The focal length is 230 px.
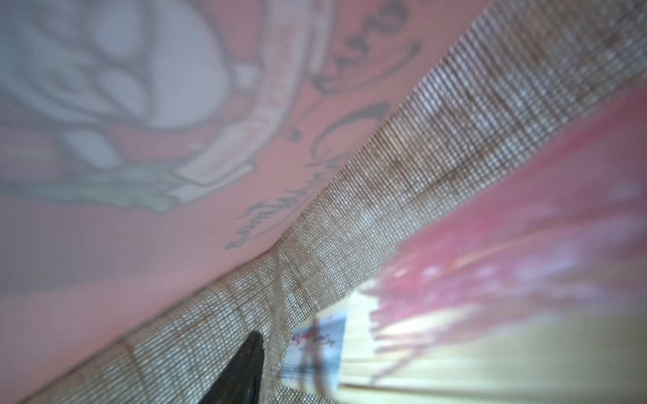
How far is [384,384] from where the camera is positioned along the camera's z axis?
0.082 m

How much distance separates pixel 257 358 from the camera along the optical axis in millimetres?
84

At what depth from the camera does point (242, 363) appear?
0.074m

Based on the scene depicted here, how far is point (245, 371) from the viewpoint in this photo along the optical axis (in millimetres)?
72
